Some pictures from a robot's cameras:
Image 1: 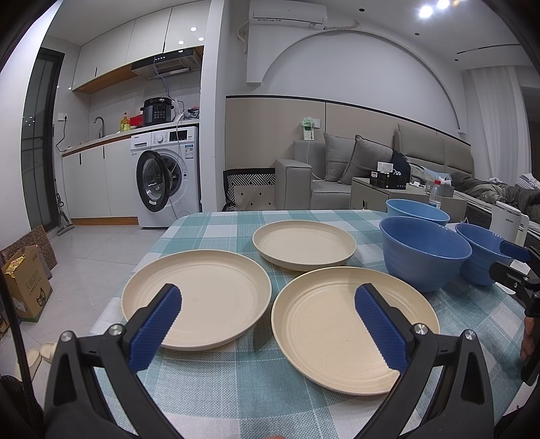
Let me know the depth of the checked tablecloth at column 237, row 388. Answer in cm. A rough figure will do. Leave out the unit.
14
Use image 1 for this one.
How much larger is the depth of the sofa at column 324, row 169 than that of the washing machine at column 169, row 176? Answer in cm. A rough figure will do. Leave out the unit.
66
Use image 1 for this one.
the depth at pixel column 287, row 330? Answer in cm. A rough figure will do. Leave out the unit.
20
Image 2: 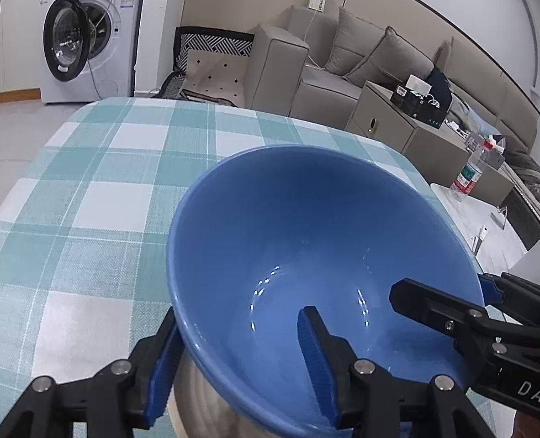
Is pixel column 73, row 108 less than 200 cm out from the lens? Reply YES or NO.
YES
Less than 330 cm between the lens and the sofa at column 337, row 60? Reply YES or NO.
YES
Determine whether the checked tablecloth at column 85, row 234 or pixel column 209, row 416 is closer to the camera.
pixel column 209, row 416
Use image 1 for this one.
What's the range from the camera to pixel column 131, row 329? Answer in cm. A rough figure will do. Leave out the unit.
6
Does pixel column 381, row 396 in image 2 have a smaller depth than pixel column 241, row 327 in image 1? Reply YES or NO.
YES
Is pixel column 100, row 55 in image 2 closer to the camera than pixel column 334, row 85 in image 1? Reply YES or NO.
YES
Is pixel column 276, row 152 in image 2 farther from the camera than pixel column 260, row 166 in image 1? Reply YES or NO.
NO
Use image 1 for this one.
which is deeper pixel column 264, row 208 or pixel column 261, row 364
pixel column 264, row 208
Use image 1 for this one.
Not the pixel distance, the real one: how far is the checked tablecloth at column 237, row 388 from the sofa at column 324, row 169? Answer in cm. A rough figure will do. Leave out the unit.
202
